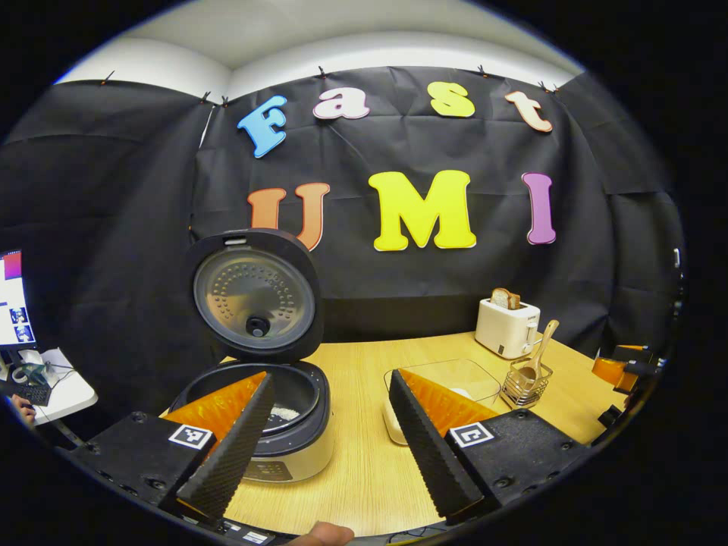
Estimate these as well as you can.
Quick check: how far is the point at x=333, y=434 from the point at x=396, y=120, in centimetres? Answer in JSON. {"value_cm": 104.5}
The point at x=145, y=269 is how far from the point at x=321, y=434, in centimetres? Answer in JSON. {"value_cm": 88.1}
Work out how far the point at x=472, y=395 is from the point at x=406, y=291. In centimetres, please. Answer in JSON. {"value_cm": 45.0}
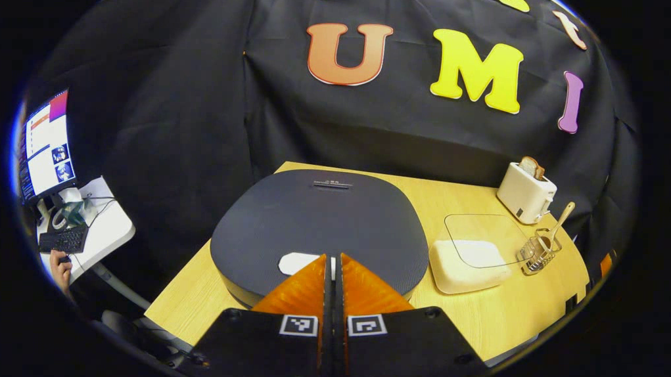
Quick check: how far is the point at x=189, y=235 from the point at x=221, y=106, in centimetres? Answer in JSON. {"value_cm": 68.4}
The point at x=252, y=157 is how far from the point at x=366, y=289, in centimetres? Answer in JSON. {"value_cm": 89.5}
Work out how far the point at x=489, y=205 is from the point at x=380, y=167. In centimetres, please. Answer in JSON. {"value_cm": 44.2}
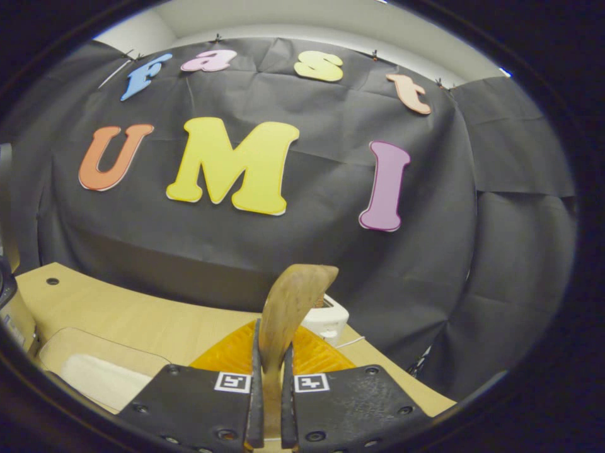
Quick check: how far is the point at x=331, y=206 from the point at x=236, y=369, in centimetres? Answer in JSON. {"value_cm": 54.1}
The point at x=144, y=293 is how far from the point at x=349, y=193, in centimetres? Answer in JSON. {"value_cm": 73.1}
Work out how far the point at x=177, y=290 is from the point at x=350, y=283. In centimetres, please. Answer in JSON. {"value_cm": 54.1}
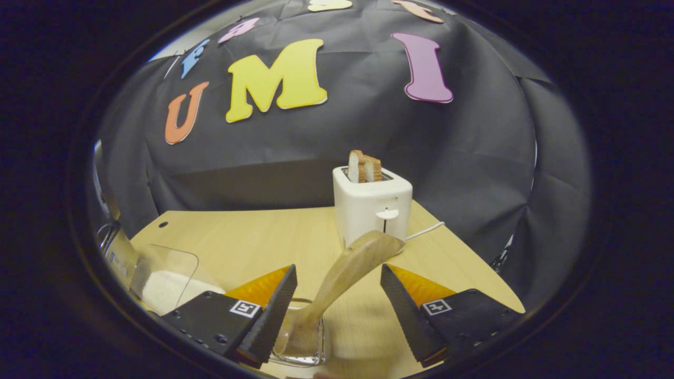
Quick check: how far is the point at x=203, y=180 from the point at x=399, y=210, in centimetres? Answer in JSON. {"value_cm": 69.1}
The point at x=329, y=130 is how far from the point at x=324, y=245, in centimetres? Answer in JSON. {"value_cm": 33.7}
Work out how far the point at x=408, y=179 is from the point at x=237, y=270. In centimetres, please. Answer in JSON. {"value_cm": 54.1}
